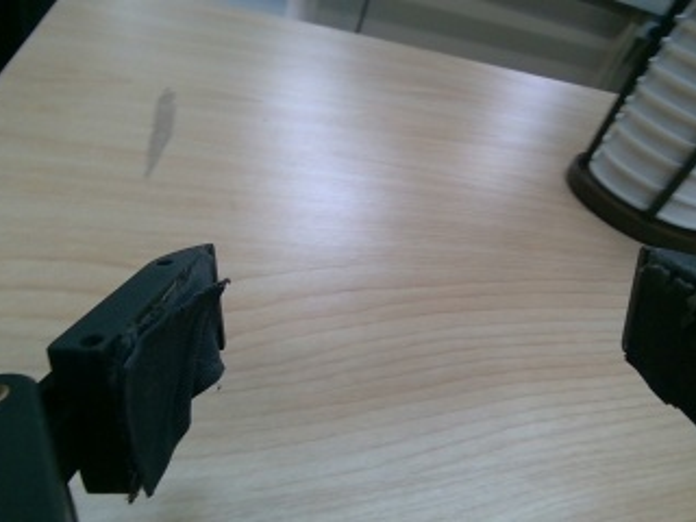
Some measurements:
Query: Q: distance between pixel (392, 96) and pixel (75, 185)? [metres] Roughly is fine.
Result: 0.24 m
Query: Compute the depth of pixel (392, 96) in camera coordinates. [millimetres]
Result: 357 mm
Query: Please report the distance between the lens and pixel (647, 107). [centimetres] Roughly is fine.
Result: 26 cm
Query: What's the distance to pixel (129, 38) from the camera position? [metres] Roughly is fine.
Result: 0.31 m
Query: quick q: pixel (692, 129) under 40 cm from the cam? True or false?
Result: True
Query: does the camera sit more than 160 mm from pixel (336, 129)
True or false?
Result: True
